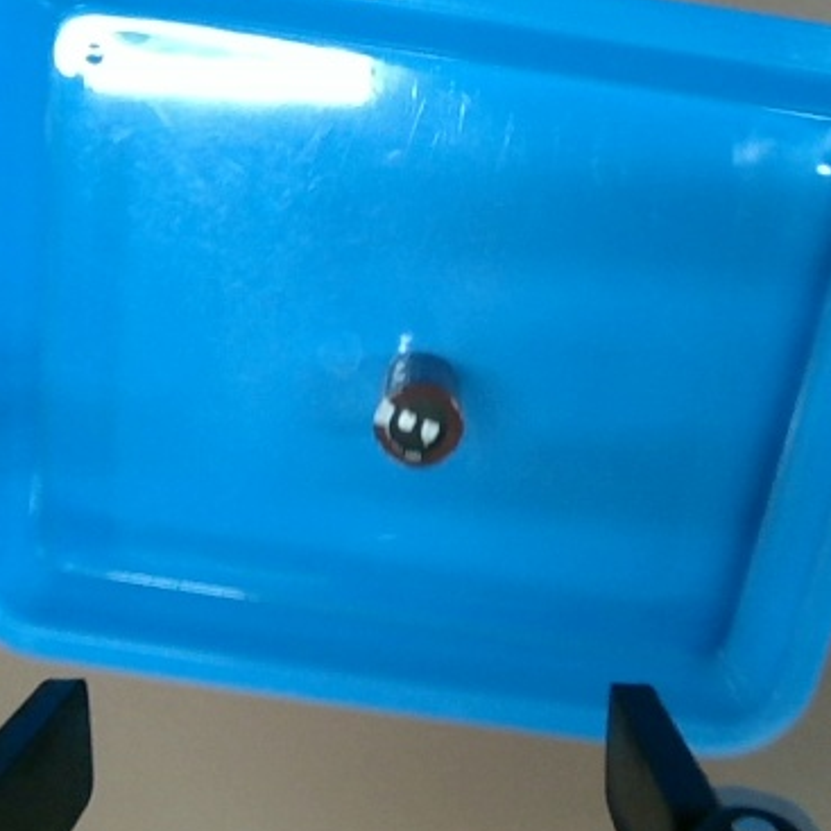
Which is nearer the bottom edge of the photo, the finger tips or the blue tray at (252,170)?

the finger tips

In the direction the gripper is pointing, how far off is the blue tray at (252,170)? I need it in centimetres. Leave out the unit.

15.8

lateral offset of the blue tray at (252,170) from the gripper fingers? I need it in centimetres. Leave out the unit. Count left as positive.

4.3

